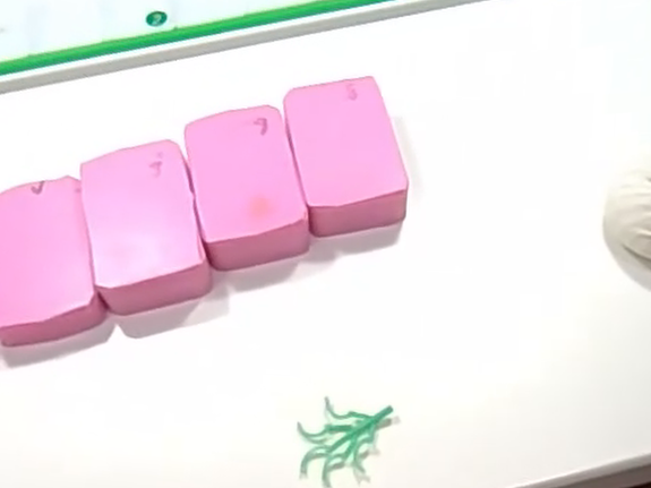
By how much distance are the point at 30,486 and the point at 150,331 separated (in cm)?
7.4

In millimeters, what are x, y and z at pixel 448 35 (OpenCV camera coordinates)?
(65, -110, 429)

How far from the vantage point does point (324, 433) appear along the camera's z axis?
0.318 m

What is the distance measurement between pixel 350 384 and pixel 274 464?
0.043m

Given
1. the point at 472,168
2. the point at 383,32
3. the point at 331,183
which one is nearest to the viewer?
the point at 331,183

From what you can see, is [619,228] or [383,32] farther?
[383,32]

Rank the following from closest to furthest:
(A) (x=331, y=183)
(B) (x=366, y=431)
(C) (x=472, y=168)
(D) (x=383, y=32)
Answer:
(B) (x=366, y=431) → (A) (x=331, y=183) → (C) (x=472, y=168) → (D) (x=383, y=32)

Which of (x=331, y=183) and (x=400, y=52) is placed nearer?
(x=331, y=183)

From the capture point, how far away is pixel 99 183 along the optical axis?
1.182 ft

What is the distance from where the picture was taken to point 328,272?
1.177ft

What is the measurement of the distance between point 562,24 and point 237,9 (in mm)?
173

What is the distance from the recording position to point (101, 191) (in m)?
0.357

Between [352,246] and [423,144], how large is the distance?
6.9 cm

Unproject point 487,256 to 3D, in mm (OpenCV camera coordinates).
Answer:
(72, 5, 363)

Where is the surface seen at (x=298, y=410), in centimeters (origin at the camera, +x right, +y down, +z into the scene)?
(-1.1, 6.5, 32.4)

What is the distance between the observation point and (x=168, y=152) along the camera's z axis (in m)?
0.369

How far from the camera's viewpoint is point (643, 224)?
0.339 metres

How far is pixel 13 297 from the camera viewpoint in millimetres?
340

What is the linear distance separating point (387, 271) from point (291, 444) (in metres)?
0.087

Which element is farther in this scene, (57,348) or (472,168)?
(472,168)

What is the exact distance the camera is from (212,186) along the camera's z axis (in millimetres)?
357

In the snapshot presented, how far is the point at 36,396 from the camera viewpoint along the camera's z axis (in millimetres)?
338

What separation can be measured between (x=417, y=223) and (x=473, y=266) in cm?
3.2
